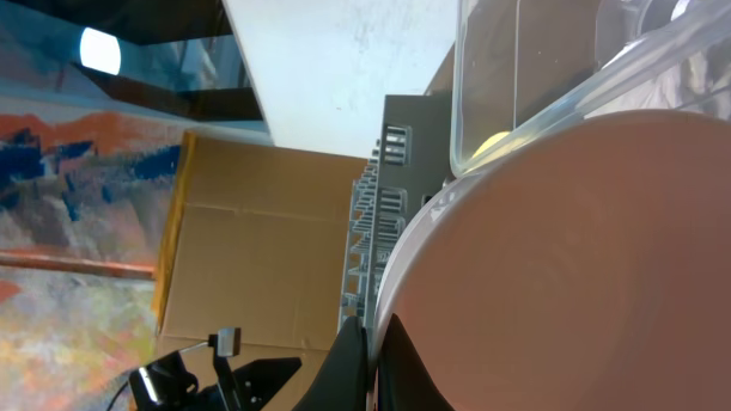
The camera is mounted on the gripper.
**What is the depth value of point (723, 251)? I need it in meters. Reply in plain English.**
Point (723, 251) is at a depth of 0.116 meters.

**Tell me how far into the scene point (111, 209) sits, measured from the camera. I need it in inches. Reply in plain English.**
The camera sees point (111, 209) at a depth of 45.3 inches.

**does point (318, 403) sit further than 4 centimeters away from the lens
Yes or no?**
yes

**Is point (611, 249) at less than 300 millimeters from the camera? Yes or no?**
yes

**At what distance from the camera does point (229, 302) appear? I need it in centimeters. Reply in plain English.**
Seen from the camera, point (229, 302) lies at a depth of 114.1 centimeters.

